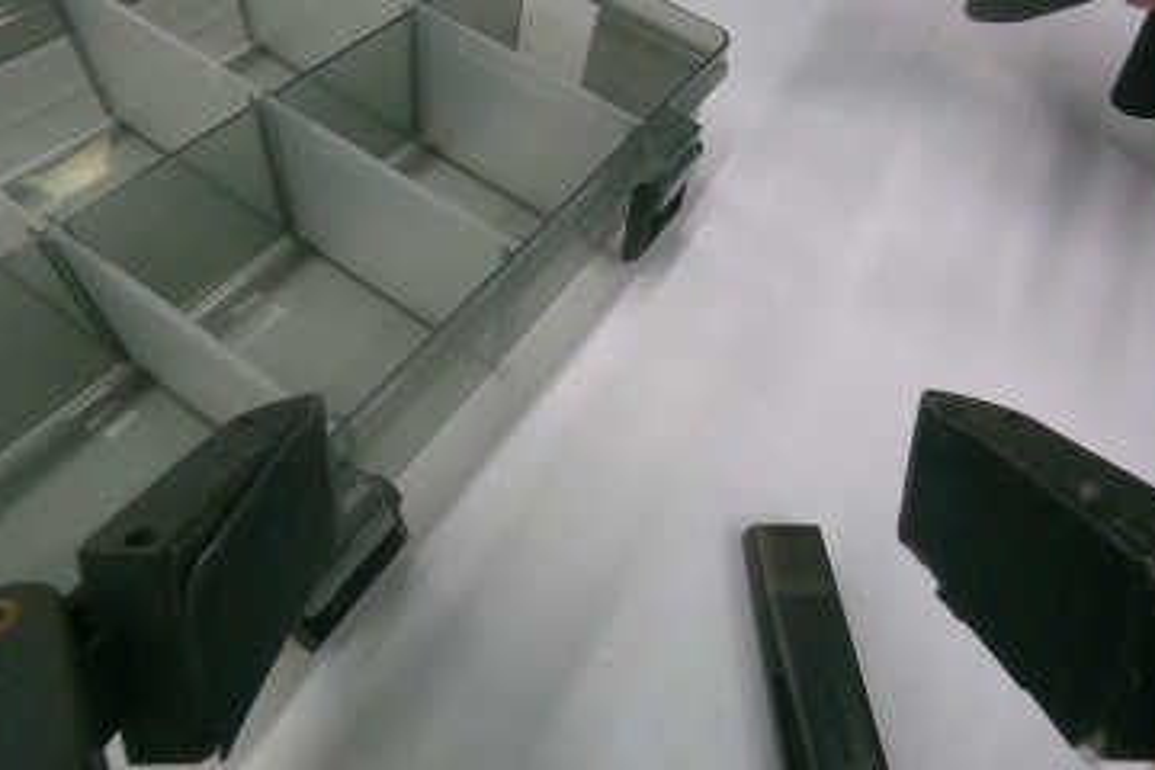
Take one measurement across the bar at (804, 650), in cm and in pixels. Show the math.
True span ≈ 1.8 cm
Opposite edges: (762, 659), (853, 640)
Span in pixels = sqrt((853 - 762)^2 + (659 - 640)^2) = 93 px
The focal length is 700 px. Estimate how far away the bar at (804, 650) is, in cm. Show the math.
Depth = focal length * true span / span in pixels = 700 * 1.8 / 93 = 13.5 cm
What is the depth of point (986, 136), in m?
0.247
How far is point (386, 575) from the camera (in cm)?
13.4
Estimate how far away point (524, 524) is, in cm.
14.4
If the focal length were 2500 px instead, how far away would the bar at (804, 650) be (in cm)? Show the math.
Depth = focal length * true span / span in pixels = 2500 * 1.8 / 93 = 48.4 cm
